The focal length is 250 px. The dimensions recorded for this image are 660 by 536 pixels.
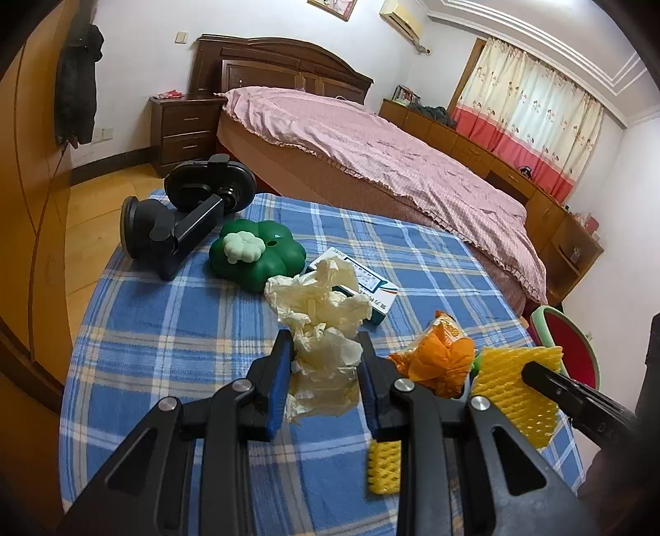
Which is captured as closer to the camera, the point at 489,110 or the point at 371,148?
the point at 371,148

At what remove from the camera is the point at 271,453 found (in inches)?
5.19

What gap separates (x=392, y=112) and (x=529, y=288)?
3156 mm

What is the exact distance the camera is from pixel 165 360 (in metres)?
0.151

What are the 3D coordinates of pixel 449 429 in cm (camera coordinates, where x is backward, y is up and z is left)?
(-6.2, -4.9, -3.8)

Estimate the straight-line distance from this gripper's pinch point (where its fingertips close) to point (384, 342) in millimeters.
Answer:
116

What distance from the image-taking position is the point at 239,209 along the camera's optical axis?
277 mm

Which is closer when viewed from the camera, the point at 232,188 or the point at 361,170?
the point at 232,188

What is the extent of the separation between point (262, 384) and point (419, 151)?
6.152 feet

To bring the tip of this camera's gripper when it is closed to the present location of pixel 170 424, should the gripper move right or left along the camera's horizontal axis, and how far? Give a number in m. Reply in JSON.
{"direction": "left", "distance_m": 0.045}

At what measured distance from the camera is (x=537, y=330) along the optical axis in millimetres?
301

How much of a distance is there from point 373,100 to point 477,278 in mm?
3312

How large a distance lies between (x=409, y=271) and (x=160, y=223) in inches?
11.56

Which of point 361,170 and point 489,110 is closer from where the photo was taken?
point 361,170

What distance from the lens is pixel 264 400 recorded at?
2.83 inches

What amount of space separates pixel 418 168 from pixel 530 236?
2116 millimetres

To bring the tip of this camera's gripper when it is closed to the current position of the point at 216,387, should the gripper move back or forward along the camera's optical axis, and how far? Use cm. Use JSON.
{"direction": "forward", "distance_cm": 2.3}

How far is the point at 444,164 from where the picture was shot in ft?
4.886

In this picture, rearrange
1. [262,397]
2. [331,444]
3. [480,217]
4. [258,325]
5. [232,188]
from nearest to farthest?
[262,397] < [331,444] < [258,325] < [232,188] < [480,217]

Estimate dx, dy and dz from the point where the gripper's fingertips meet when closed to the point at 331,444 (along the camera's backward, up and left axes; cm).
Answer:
(-1.7, -8.5, -0.4)

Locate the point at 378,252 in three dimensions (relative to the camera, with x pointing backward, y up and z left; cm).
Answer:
(-33.6, 2.8, -6.9)

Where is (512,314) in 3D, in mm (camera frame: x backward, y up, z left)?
(-332, -68, -305)

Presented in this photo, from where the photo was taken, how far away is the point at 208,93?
4.274ft

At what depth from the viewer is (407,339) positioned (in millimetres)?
238

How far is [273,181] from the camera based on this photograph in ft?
3.921

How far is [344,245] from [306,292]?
0.714 ft

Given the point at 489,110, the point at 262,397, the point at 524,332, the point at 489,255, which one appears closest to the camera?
the point at 262,397
